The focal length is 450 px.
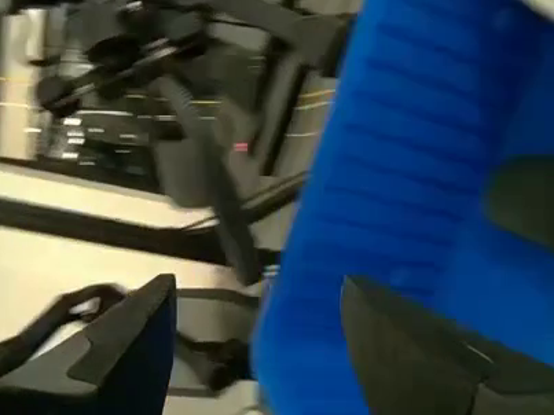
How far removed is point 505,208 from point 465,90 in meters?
0.120

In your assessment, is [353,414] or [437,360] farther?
[353,414]

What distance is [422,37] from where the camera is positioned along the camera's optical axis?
1.430ft

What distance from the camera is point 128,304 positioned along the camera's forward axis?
8.2cm

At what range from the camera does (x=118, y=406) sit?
6.1 cm

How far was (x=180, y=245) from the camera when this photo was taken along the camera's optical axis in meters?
0.708

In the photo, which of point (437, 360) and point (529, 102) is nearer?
point (437, 360)

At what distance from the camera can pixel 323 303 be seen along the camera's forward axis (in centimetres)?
50.4

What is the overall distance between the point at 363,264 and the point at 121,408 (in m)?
0.460

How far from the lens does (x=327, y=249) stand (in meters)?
0.490

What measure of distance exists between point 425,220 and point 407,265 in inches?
2.15

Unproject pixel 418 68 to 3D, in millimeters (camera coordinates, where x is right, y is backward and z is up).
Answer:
(131, -446, 132)

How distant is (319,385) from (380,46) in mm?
331

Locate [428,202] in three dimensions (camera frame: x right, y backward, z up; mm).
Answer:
(159, -503, 5)

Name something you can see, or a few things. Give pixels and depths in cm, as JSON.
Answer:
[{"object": "blue wall", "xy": [325, 283], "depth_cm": 49.9}]

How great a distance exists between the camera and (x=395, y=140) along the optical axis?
18.45 inches

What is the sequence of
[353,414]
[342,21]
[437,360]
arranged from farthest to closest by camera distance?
[342,21] > [353,414] > [437,360]

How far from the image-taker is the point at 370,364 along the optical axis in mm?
92
